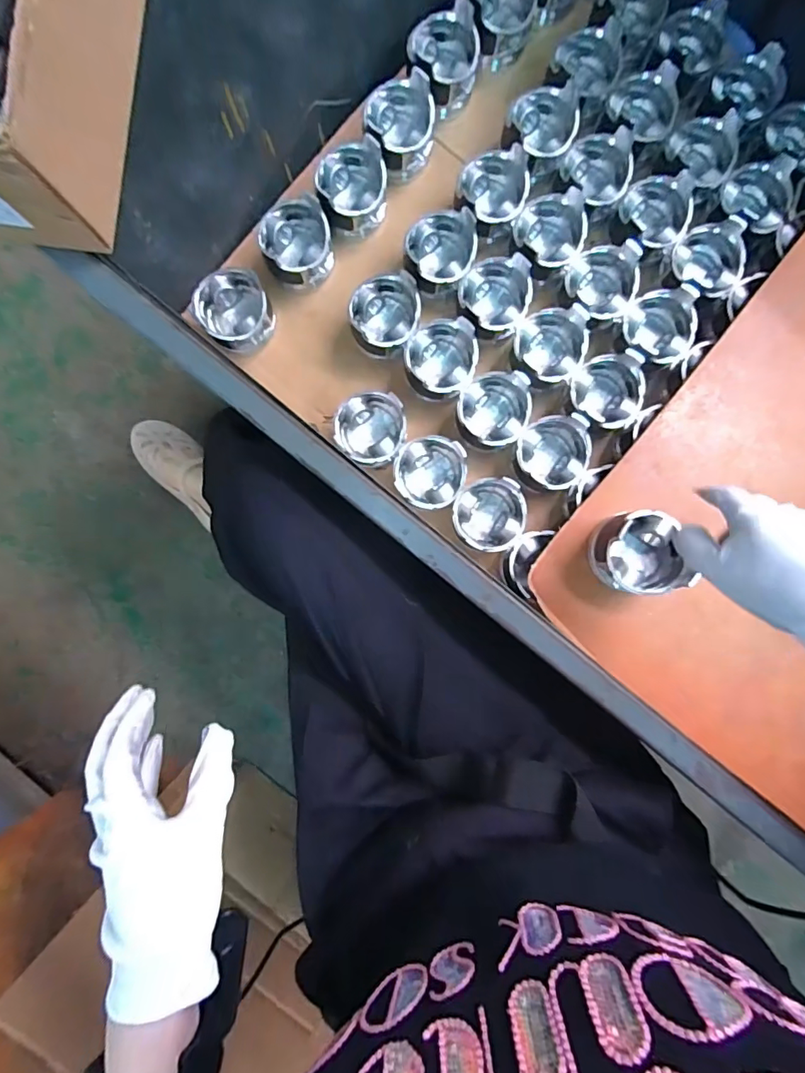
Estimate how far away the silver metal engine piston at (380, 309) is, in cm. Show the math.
Edges: (384, 274), (384, 357)
Real span ≈ 10.2 cm
Apparent span = 357 − 274 = 83 px
Focal length ≈ 500 px
Depth = focal length × real span ÷ apparent span = 500 × 10.2 ÷ 83 = 61.4 cm
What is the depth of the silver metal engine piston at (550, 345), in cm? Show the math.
Edges: (512, 345), (588, 345)
Real span ≈ 9.3 cm
Apparent span = 588 − 512 = 76 px
Depth = focal length × real span ÷ apparent span = 500 × 9.3 ÷ 76 = 61.2 cm
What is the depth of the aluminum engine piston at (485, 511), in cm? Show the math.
Edges: (489, 478), (489, 553)
Real span ≈ 9.1 cm
Apparent span = 553 − 478 = 75 px
Depth = focal length × real span ÷ apparent span = 500 × 9.1 ÷ 75 = 60.7 cm
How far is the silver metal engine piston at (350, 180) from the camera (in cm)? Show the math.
Edges: (363, 136), (363, 237)
Real span ≈ 12.6 cm
Apparent span = 237 − 136 = 101 px
Depth = focal length × real span ÷ apparent span = 500 × 12.6 ÷ 101 = 62.4 cm
